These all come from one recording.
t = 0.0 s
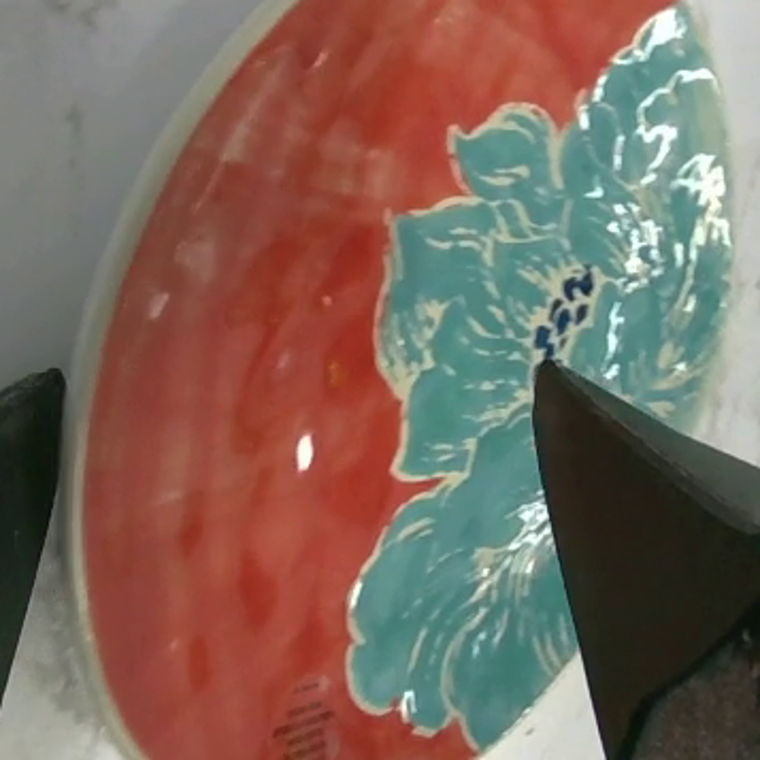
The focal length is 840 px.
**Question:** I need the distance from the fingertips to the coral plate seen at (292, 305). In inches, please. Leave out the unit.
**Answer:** 0.9

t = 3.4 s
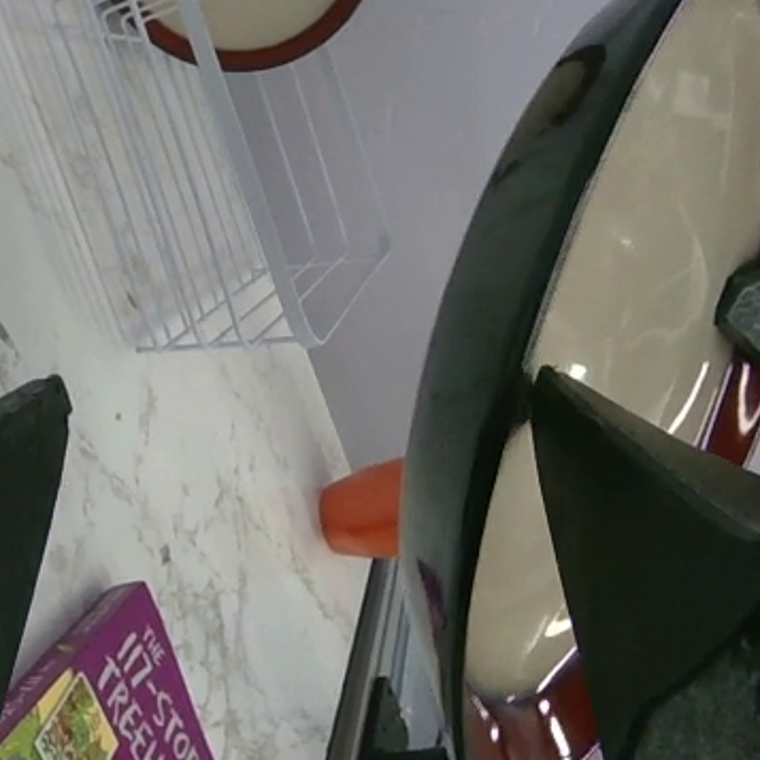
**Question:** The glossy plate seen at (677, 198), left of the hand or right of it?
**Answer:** right

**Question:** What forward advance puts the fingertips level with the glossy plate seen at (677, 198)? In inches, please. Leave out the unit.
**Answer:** 2.7

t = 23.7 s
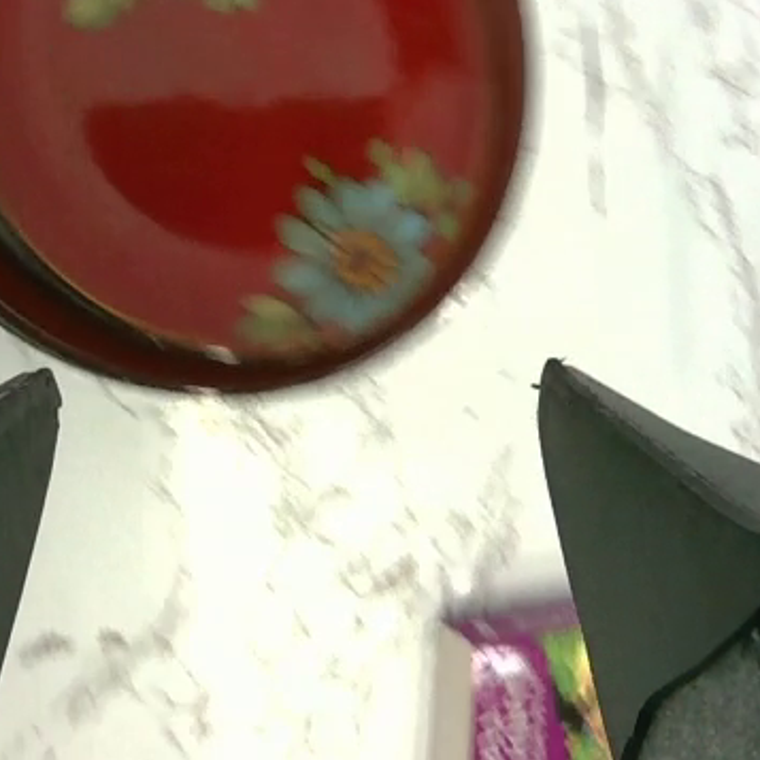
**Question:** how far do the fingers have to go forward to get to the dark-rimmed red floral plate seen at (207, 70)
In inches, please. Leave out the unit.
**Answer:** 4.3

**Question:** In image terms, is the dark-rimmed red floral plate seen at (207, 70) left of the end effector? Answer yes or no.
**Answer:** Yes

